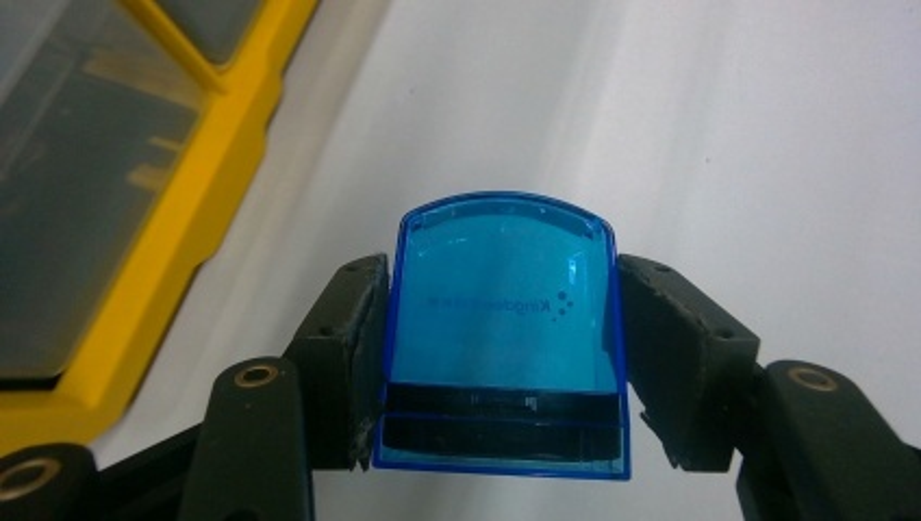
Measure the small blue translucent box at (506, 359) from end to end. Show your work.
Actual size ≈ 5.1 cm
Edges: (501, 471), (514, 194)
Size in pixels = sqrt((514 - 501)^2 + (471 - 194)^2) = 277 px
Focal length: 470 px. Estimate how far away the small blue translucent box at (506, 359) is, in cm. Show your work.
Depth = focal length * actual size / size in pixels = 470 * 5.1 / 277 = 8.7 cm
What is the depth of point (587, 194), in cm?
19.0
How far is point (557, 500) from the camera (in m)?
0.162
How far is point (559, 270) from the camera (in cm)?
9.1
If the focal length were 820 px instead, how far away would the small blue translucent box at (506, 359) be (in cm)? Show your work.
Depth = focal length * actual size / size in pixels = 820 * 5.1 / 277 = 15.1 cm
